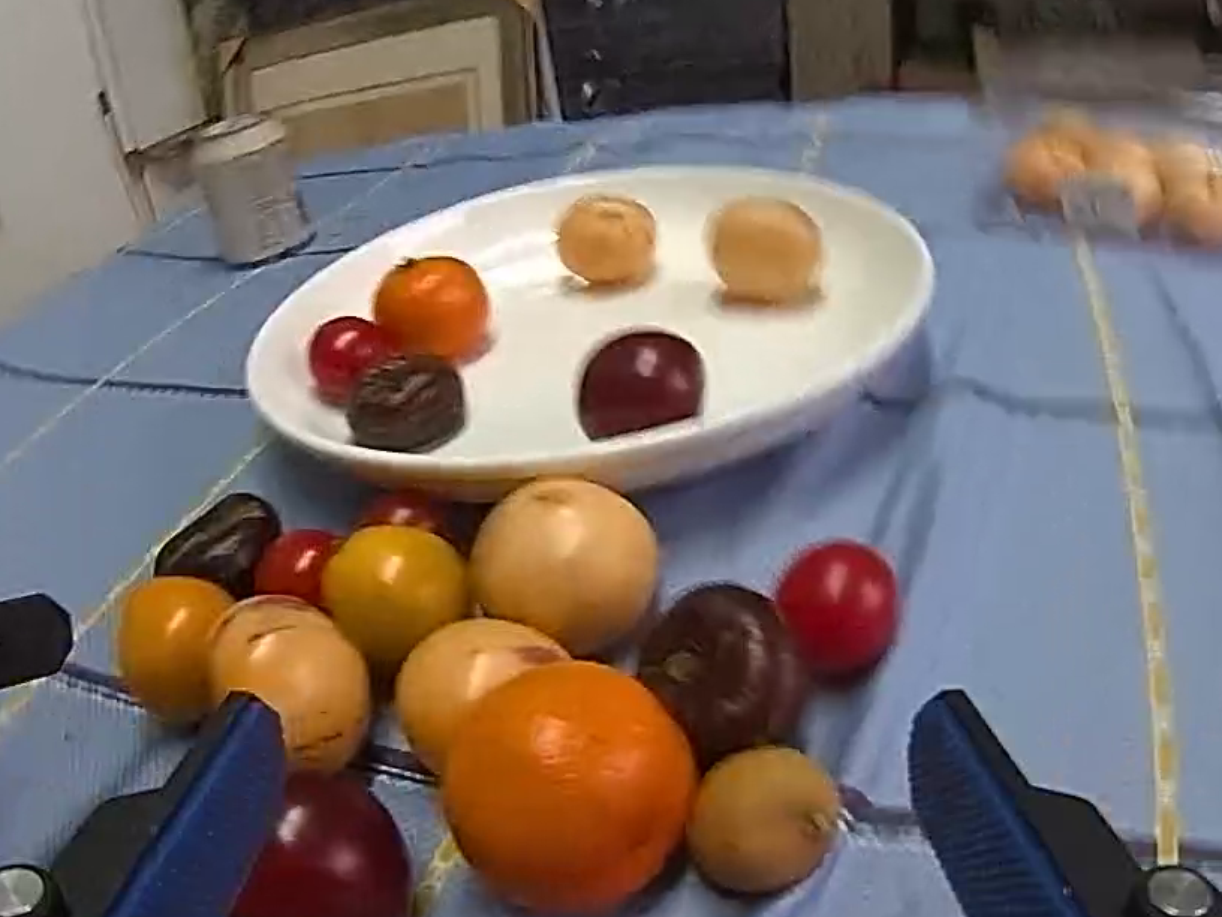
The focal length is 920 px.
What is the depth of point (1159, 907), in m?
0.06
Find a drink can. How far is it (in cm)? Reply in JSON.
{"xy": [237, 164], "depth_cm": 51.4}
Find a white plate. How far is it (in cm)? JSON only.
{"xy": [536, 325], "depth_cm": 37.7}
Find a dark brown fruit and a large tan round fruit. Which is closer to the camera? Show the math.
Dark brown fruit: pixel (412, 400), depth ≈ 29.6 cm
Large tan round fruit: pixel (279, 651), depth ≈ 18.7 cm
Depths: 18.7 < 29.6
Answer: large tan round fruit
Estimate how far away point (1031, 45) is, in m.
1.12
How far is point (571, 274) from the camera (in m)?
0.41
